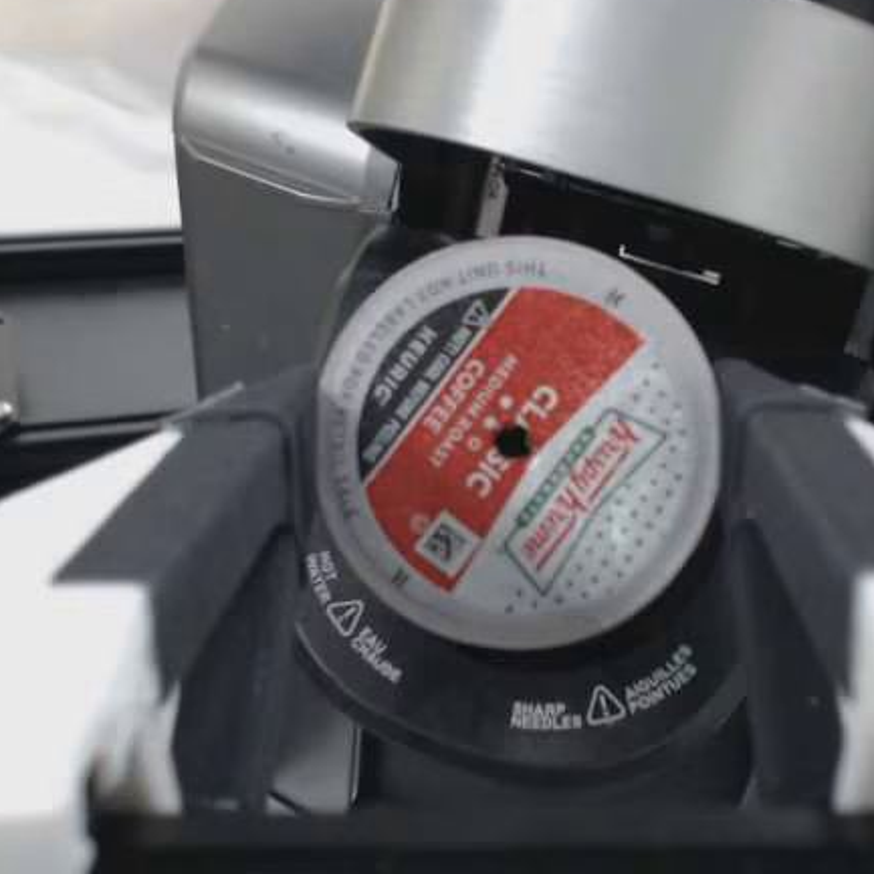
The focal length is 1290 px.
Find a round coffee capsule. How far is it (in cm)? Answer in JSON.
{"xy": [479, 519], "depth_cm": 12.1}
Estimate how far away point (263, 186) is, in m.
0.284
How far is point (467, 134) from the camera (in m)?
0.174
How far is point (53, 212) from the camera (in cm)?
77.3
